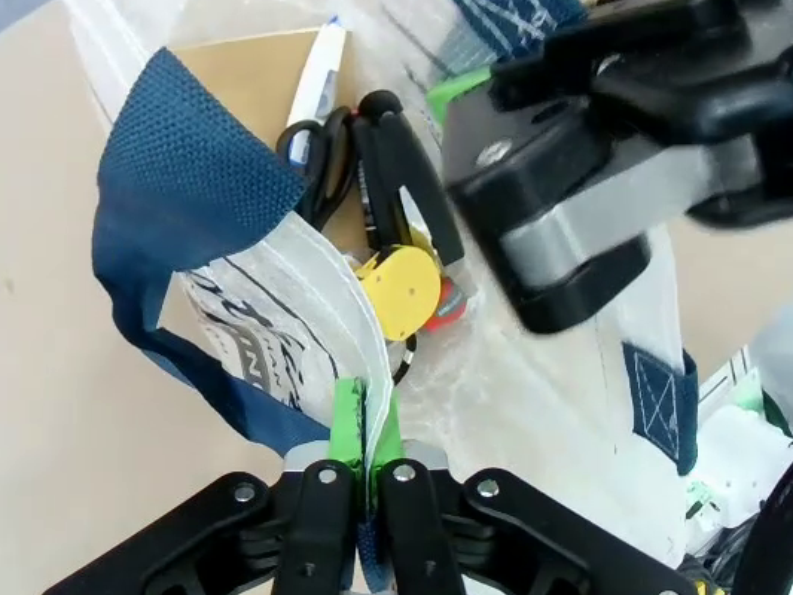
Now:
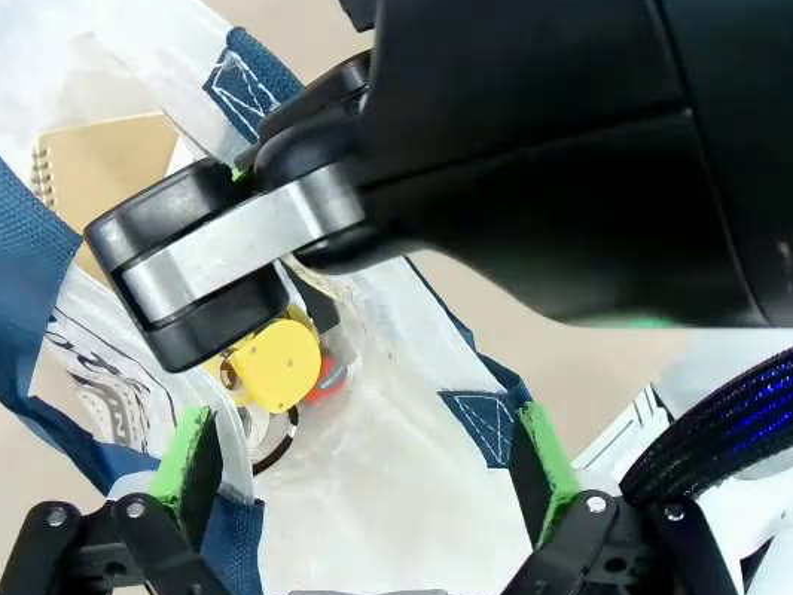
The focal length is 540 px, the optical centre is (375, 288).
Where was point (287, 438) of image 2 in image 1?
[404, 364]
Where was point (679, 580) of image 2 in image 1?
on the gripper
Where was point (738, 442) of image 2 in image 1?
on the gripper
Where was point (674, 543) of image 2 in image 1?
on the gripper
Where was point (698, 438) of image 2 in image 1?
on the gripper
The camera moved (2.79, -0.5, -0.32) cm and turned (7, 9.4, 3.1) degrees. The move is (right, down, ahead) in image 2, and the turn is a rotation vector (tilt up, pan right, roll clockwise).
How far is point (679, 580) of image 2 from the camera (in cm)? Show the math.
Match in image 1: it moves with the camera, so can't triangulate
Depth ≈ 7.6 cm
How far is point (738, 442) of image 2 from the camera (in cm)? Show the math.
Match in image 1: it moves with the camera, so can't triangulate
Depth ≈ 8.0 cm
